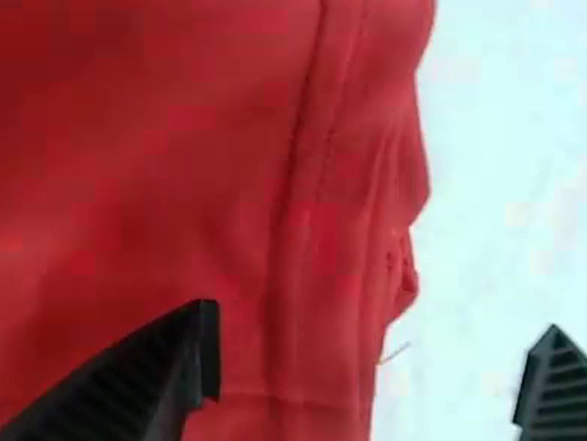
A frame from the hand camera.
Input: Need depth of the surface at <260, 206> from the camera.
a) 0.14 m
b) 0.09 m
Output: a)
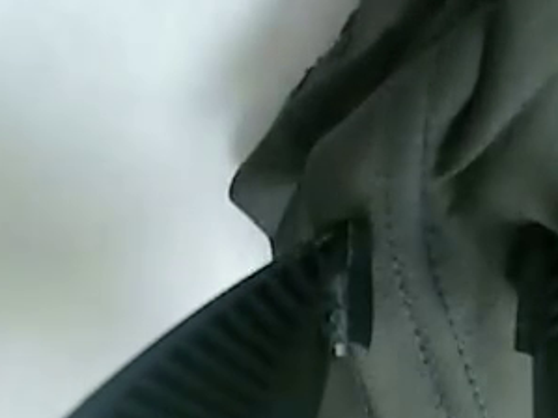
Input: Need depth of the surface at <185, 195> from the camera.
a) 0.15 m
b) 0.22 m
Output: a)
